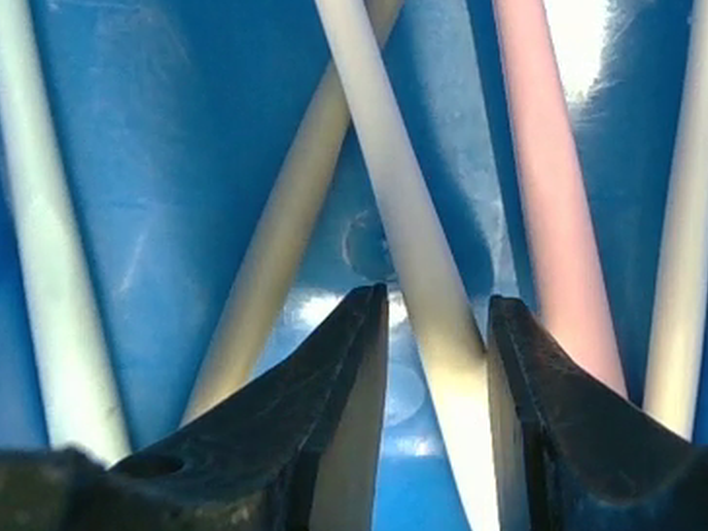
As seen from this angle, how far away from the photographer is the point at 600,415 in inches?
3.43

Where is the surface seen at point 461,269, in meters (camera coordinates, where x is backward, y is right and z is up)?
(-0.156, 0.020, -0.001)

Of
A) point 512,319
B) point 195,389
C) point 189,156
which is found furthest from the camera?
point 195,389

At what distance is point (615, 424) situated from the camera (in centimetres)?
8.3

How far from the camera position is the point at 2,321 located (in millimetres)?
142

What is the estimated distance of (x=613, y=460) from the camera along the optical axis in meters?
0.074

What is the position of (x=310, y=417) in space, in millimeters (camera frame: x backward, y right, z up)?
(-90, -4, -16)

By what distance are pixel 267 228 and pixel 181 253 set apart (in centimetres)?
1.6

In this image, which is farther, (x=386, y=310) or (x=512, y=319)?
(x=386, y=310)

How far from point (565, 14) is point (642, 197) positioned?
0.037 metres

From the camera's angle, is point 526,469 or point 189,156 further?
point 189,156

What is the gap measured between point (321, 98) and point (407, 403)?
66 mm

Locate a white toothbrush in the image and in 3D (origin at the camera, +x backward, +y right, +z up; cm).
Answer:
[368,113], at (-12.4, 0.2, 2.3)

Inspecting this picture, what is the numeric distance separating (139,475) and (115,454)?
0.303ft

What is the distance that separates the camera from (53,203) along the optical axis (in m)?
0.140

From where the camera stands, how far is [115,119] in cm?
13.9

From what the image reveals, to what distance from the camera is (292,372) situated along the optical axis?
0.104 metres

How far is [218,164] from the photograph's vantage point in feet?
0.471
